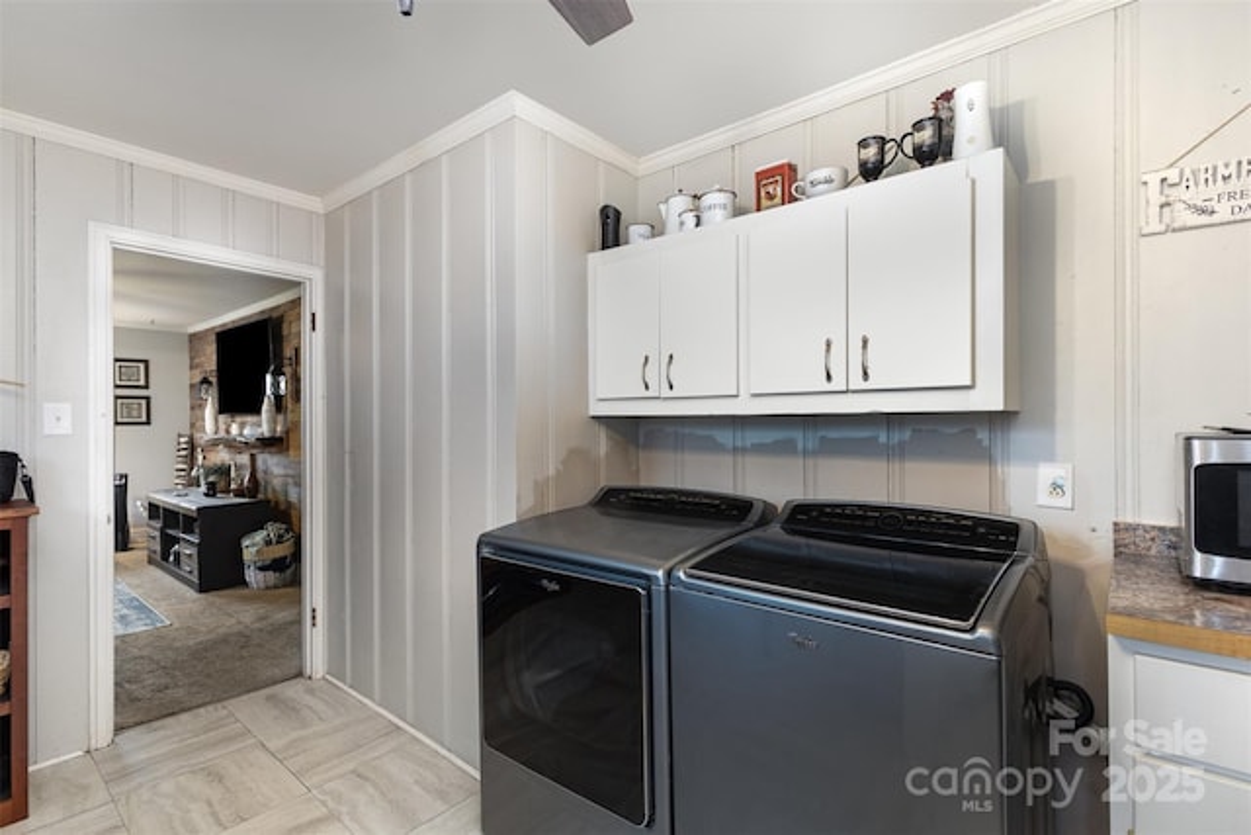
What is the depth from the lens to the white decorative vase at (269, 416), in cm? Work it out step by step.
Opposite edges: (269, 394), (269, 437)
Physical size across the line of sight ≈ 35.1 cm
Apparent size = 437 - 394 = 43 px
Focal length ≈ 590 px
Depth = focal length * physical size / apparent size = 590 * 35.1 / 43 = 481.6 cm
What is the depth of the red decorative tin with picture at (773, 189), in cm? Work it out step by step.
Opposite edges: (775, 163), (775, 207)
Physical size across the line of sight ≈ 14.6 cm
Apparent size = 207 - 163 = 44 px
Depth = focal length * physical size / apparent size = 590 * 14.6 / 44 = 195.8 cm
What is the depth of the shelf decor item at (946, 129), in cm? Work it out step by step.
Opposite edges: (947, 88), (944, 161)
Physical size across the line of sight ≈ 19.3 cm
Apparent size = sqrt((947 - 944)^2 + (161 - 88)^2) = 73 px
Depth = focal length * physical size / apparent size = 590 * 19.3 / 73 = 156.0 cm
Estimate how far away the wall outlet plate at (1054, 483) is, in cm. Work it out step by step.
Opposite edges: (1054, 463), (1054, 508)
Physical size across the line of sight ≈ 12.4 cm
Apparent size = 508 - 463 = 45 px
Depth = focal length * physical size / apparent size = 590 * 12.4 / 45 = 162.6 cm
